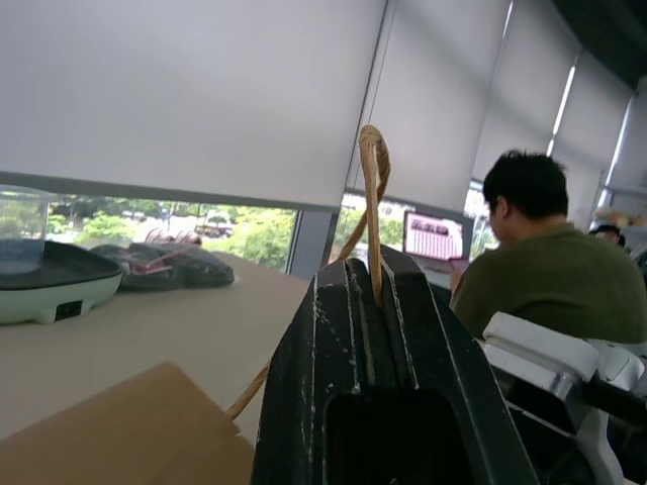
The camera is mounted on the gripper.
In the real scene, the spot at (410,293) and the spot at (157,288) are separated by 23 inches, point to point.
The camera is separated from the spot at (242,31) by 38 inches.
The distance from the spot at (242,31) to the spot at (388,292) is 42 inches.
